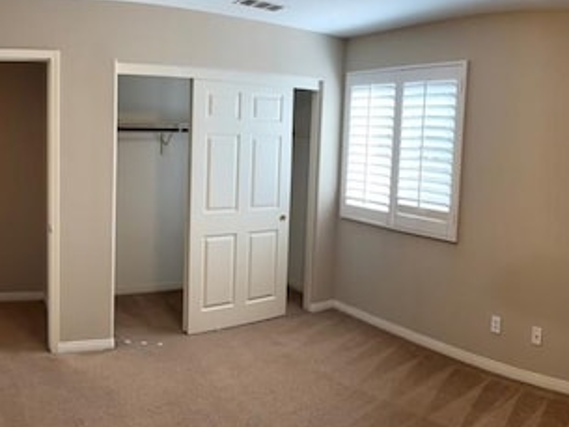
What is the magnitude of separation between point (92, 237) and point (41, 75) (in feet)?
6.21

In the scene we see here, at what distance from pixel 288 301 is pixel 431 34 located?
8.48 feet

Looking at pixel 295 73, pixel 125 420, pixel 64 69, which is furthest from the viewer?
pixel 295 73

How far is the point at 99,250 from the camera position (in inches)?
181

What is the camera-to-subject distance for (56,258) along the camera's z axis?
4.51 m

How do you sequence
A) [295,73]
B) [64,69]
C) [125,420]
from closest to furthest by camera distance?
[125,420] < [64,69] < [295,73]

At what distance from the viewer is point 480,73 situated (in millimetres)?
4148

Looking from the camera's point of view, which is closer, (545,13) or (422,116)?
(545,13)

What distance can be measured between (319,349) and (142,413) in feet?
4.61

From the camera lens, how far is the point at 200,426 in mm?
3453

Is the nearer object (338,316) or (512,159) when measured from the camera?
(512,159)

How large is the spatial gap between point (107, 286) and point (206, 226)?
0.79 m

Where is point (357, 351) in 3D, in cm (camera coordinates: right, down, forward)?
(51, 95, 458)

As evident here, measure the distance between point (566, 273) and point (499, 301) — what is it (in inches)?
19.2

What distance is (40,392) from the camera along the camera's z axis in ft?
12.8

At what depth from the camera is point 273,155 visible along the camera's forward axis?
519 centimetres

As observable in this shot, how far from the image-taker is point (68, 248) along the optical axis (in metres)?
4.53

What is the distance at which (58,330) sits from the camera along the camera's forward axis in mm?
4550

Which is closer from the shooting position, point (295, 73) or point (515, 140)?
point (515, 140)

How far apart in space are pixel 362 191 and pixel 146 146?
203cm

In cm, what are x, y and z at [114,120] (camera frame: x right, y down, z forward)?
(-109, -61, 451)

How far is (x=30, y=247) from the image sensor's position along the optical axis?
5.89m

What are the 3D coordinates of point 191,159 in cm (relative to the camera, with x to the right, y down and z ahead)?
(-64, -38, 479)
